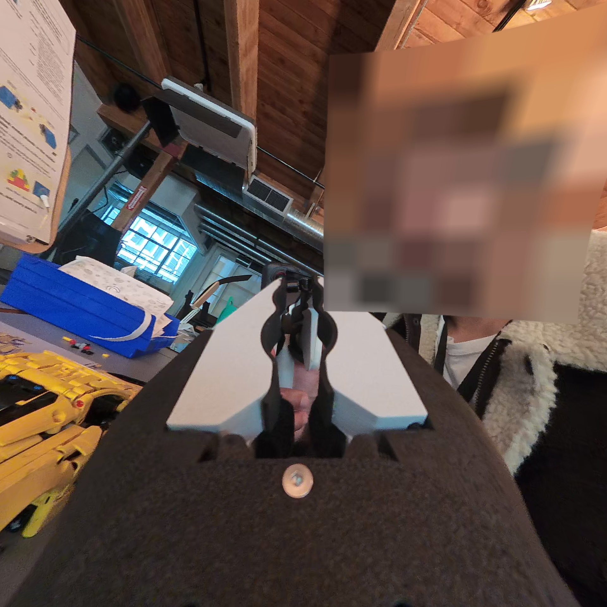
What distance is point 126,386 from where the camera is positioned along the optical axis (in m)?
0.29

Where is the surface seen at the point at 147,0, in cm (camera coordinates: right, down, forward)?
(-163.9, -318.0, 267.5)

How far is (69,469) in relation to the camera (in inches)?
6.10

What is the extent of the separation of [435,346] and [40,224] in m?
0.67

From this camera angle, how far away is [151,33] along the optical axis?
2841 millimetres

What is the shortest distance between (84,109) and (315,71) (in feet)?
12.51

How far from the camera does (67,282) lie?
20.27 inches

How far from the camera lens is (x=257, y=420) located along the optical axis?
0.07m

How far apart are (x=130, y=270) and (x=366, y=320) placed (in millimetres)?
790

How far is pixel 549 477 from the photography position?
0.17 m

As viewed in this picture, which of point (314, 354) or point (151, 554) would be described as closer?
point (151, 554)

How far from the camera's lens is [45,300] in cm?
50.9

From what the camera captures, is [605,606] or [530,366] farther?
[530,366]

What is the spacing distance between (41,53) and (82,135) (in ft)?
17.54

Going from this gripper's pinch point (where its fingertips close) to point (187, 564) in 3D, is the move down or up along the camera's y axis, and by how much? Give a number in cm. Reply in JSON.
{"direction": "down", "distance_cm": 5.5}

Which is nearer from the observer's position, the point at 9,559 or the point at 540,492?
the point at 9,559

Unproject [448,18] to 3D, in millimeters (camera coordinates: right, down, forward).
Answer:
(1043, -2046, 1828)

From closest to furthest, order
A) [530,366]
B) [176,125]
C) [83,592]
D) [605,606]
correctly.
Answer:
1. [83,592]
2. [605,606]
3. [530,366]
4. [176,125]

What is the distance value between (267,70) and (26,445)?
12.254ft

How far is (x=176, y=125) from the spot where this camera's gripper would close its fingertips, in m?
0.98

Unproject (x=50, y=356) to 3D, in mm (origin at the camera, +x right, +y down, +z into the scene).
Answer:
(-215, 45, 217)

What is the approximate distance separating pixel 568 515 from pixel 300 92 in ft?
12.05

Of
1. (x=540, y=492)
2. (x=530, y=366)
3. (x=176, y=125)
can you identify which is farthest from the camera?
(x=176, y=125)

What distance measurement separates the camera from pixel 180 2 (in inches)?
100.95

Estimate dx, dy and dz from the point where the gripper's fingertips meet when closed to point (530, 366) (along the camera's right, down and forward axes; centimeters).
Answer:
(18.0, 6.4, 4.9)

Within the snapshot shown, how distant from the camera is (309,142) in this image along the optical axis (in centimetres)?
343.1

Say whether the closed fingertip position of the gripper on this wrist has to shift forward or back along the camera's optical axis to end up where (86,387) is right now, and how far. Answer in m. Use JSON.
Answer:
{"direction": "forward", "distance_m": 0.042}
